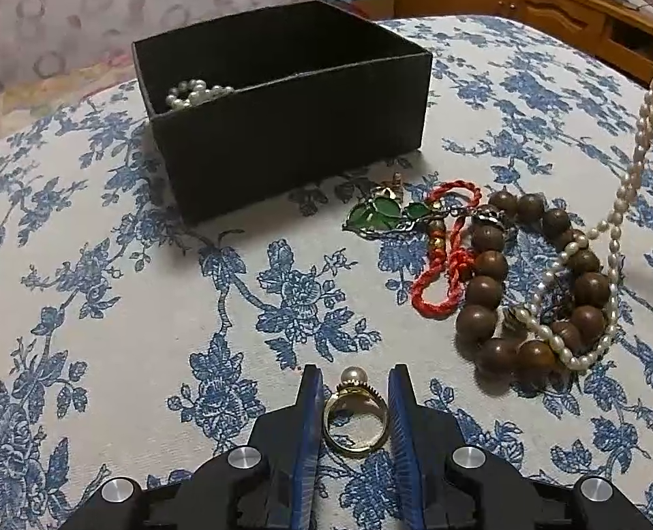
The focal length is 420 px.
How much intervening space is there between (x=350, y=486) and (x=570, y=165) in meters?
0.209

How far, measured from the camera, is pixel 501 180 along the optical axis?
200 mm

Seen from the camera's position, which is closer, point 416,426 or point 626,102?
point 416,426

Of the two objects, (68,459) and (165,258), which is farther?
(165,258)

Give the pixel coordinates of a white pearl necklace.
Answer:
[641, 136]

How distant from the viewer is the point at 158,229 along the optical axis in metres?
0.183

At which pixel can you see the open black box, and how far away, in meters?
(283,102), 0.159 meters

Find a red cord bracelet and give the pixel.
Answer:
[446,252]

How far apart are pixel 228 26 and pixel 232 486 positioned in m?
0.259

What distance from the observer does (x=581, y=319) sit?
0.423ft

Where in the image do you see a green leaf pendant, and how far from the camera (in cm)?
[375,216], 18.3 cm

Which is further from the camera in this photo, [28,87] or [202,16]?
[202,16]

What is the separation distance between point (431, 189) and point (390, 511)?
5.69 inches

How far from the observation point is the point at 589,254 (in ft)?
0.475

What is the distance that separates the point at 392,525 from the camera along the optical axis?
0.101m

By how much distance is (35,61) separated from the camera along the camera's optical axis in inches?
57.16

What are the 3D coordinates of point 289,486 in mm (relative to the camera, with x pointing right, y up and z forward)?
(-7, -41, 70)

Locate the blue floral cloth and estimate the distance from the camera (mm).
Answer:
[85, 321], 151 mm

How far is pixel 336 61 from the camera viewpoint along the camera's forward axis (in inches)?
10.14

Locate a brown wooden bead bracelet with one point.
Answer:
(535, 286)

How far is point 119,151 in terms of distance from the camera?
23.3 centimetres

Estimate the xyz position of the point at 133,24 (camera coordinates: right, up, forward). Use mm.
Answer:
(-944, 1149, 1623)
